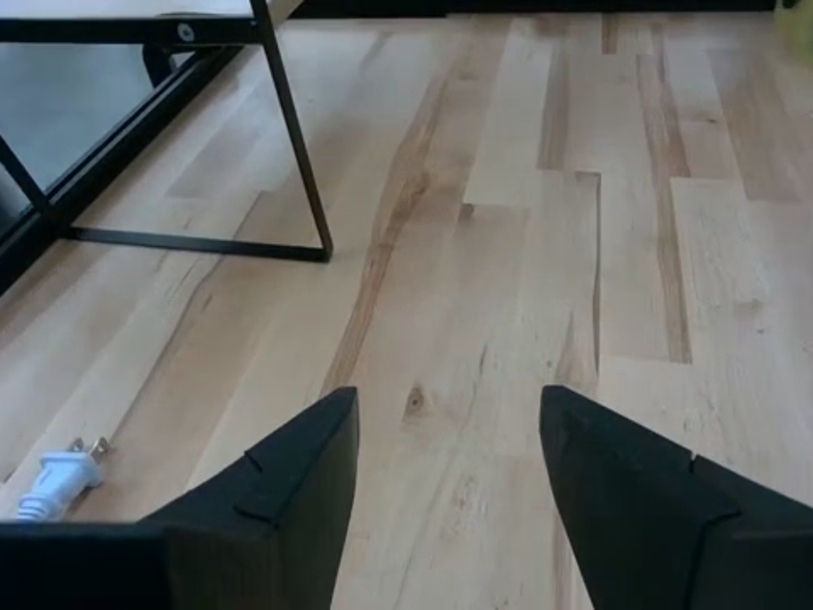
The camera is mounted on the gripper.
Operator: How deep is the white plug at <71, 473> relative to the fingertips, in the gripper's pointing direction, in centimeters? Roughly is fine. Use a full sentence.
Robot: Looking down the gripper's axis, the fingertips are behind the white plug at <71, 473> by 10 centimetres.
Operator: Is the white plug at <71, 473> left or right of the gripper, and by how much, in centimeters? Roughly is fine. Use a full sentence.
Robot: Measured sideways from the fingers, the position of the white plug at <71, 473> is 15 centimetres to the left.
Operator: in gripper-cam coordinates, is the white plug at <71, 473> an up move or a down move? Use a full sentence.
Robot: As shown by the wrist cam, the gripper reaches the white plug at <71, 473> in aim by moving down.
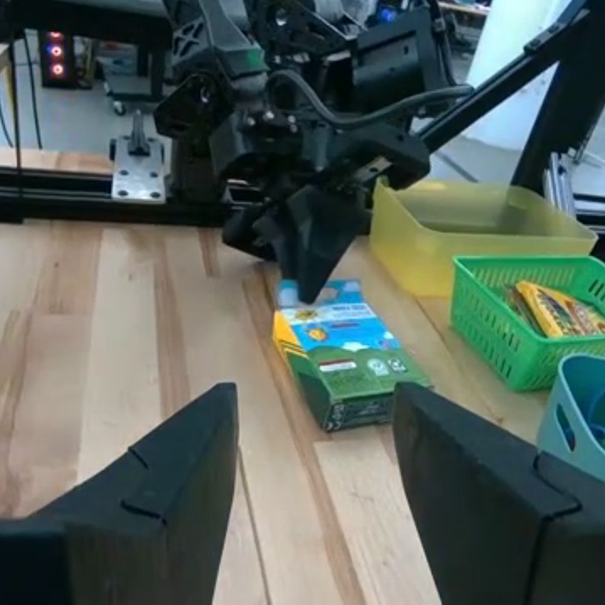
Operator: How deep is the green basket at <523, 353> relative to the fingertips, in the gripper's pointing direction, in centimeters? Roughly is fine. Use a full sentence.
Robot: Looking down the gripper's axis, the fingertips are behind the green basket at <523, 353> by 24 centimetres.
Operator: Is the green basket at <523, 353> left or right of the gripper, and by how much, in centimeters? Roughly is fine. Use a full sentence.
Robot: Measured sideways from the fingers, the position of the green basket at <523, 353> is 16 centimetres to the right.
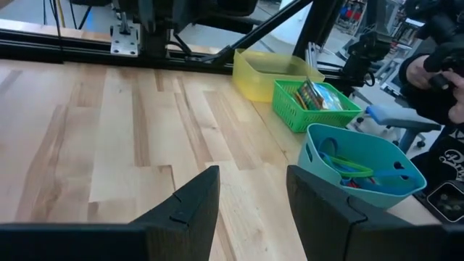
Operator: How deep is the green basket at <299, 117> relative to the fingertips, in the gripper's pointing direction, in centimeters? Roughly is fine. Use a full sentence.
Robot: Looking down the gripper's axis, the fingertips are behind the green basket at <299, 117> by 29 centimetres.
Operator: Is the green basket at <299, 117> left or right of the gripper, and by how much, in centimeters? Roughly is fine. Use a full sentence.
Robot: Measured sideways from the fingers, the position of the green basket at <299, 117> is 10 centimetres to the right.
